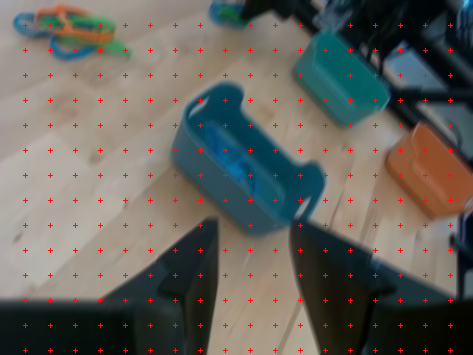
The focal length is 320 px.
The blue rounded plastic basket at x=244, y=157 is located 27 centimetres from the end effector's fingertips.
